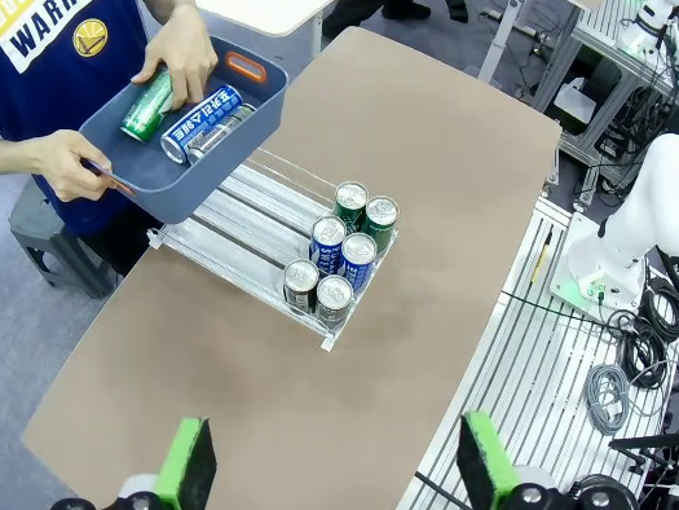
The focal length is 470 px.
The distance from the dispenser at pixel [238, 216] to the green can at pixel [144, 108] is 28.5 centimetres.
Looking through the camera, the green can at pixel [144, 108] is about 60.9 centimetres away.
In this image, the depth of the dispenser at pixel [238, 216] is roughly 83.6 centimetres.
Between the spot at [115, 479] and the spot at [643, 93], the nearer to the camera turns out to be the spot at [115, 479].
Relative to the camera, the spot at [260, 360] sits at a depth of 73.6 centimetres.
